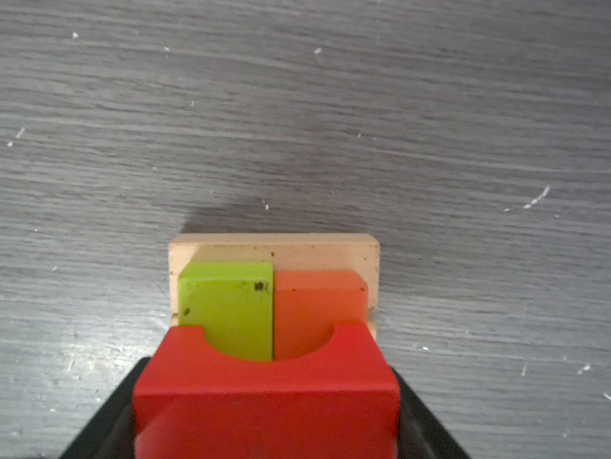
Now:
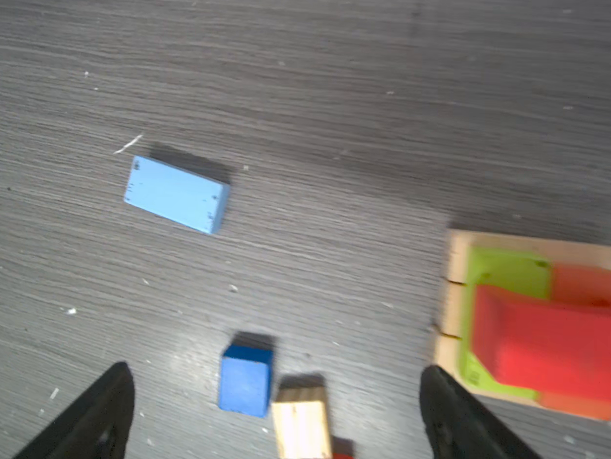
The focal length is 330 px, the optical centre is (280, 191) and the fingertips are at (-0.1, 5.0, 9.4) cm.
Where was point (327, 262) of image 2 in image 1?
[22, 302]
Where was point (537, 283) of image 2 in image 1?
[258, 317]
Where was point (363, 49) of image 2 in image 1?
out of view
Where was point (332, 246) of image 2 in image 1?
[26, 277]
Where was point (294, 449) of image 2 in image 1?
out of view
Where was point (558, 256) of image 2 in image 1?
[298, 263]
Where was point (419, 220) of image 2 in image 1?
[142, 225]
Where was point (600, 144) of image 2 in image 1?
[357, 101]
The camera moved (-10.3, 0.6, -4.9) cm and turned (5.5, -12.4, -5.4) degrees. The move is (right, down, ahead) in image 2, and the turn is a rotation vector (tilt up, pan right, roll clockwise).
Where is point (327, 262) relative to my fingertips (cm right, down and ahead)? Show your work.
Same point in image 1: (22, 302)
Lens distortion: small
Without the rotation = (22, 302) rotated by (-5.5, 12.4, 5.4) degrees = (107, 302)
Shift in x = 107 − 327 = -220 px
Pixels from centre = 107 − 280 = -173 px
Depth = (focal length × move right − pixels from centre × move ahead) / shift = (330 × (-10.3) − (-173) × (-4.9)) / (-220) = (-3399 − 847.7) / (-220) = -4246.7 / (-220) = 19.3 cm
Right of the camera ≈ 2.7 cm
Down from the camera ≈ 3.9 cm
Offset = (right, down, depth) − fingertips = (2.7, 3.9, 19.3) − (-0.1, 5.0, 9.4) = (2.8, -1.1, 9.9) cm
Between the fingers? no
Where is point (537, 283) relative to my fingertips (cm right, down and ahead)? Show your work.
Same point in image 1: (258, 317)
Lens distortion: small
Without the rotation = (258, 317) rotated by (-5.5, 12.4, 5.4) degrees = (316, 356)
Shift in x = 316 − 537 = -221 px
Pixels from centre = 316 − 280 = 36 px
Depth = (focal length × move right − pixels from centre × move ahead) / shift = (330 × (-10.3) − 36 × (-4.9)) / (-221) = (-3399 − (-176.4)) / (-221) = -3222.6 / (-221) = 14.6 cm
Right of the camera ≈ 11.5 cm
Down from the camera ≈ 3.8 cm
Offset = (right, down, depth) − fingertips = (11.5, 3.8, 14.6) − (-0.1, 5.0, 9.4) = (11.6, -1.2, 5.2) cm
Between the fingers? no
